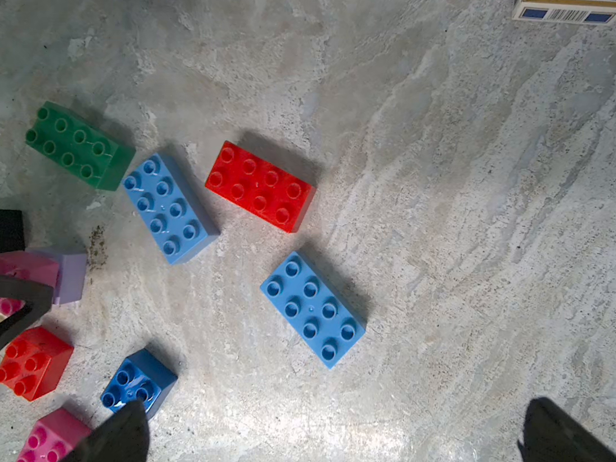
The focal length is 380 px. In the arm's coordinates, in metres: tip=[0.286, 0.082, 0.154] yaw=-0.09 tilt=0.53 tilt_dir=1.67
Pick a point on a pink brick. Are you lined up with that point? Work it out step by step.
Pink brick: pixel (54, 435)
Where the gripper would land: (357, 301)
Offset right in the image ≈ -0.192 m
Offset up in the image ≈ -0.083 m
Image right, in the arm's axes = (cos(yaw), sin(yaw)) = (cos(-0.09), sin(-0.09)) = (0.996, -0.090)
Image up, in the arm's axes = (-sin(yaw), cos(yaw)) = (0.090, 0.996)
Move = offset right · image right + offset up · image up = -0.192 · (0.996, -0.090) + (-0.083) · (0.090, 0.996) = (-0.199, -0.065) m
Goal = tip + move = (0.286, 0.082) + (-0.199, -0.065) = (0.087, 0.017) m
Length of the move = √((-0.199)² + (-0.065)²) = 0.209 m
Lined up (within 0.02 m)? 0.209 ≥ 0.02, so no
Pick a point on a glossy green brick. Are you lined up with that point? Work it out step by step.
Glossy green brick: pixel (62, 137)
Where the gripper would land: (357, 301)
Offset right in the image ≈ -0.197 m
Offset up in the image ≈ 0.098 m
Image right, in the arm's axes = (cos(yaw), sin(yaw)) = (cos(-0.09), sin(-0.09)) = (0.996, -0.090)
Image up, in the arm's axes = (-sin(yaw), cos(yaw)) = (0.090, 0.996)
Move = offset right · image right + offset up · image up = -0.197 · (0.996, -0.090) + 0.098 · (0.090, 0.996) = (-0.187, 0.115) m
Goal = tip + move = (0.286, 0.082) + (-0.187, 0.115) = (0.099, 0.197) m
Length of the move = √((-0.187)² + 0.115²) = 0.220 m
Lined up (within 0.02 m)? 0.220 ≥ 0.02, so no
